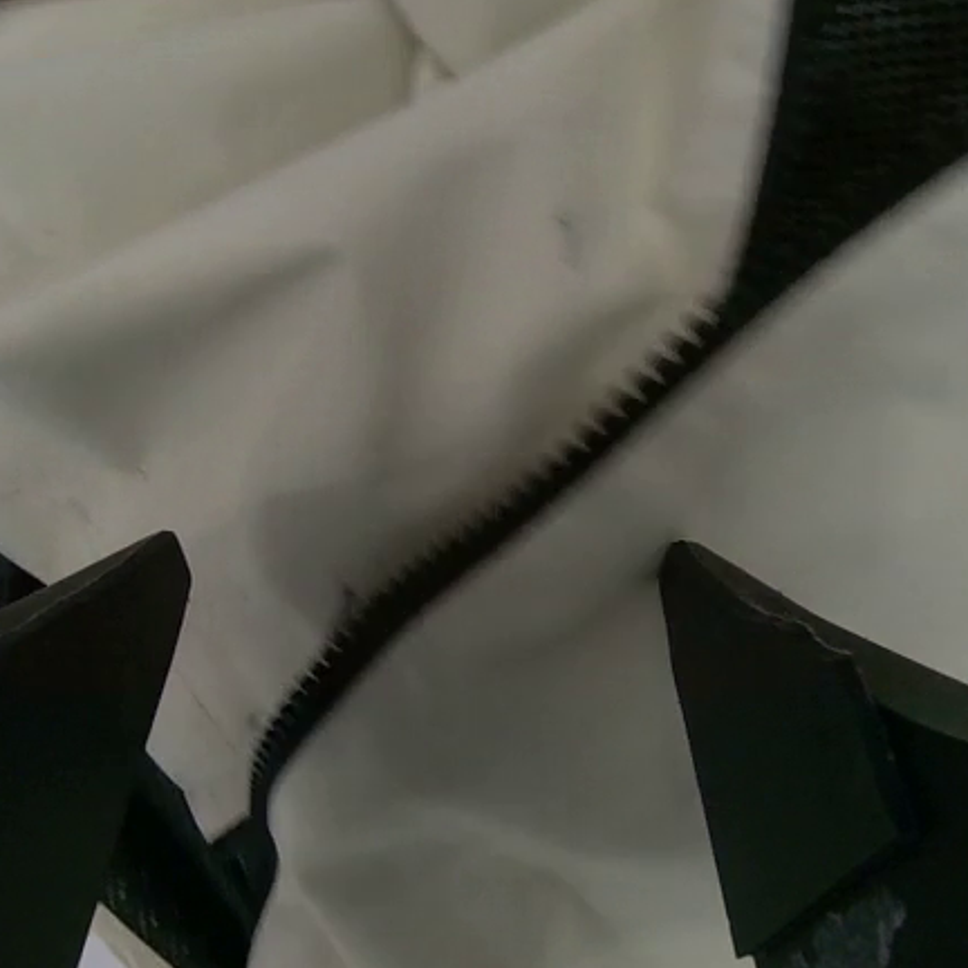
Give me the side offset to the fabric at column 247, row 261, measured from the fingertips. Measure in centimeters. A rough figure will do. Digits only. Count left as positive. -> 3
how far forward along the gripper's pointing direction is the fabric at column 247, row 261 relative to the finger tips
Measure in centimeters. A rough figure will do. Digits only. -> 4
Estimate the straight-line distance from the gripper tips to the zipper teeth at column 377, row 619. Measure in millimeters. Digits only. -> 16
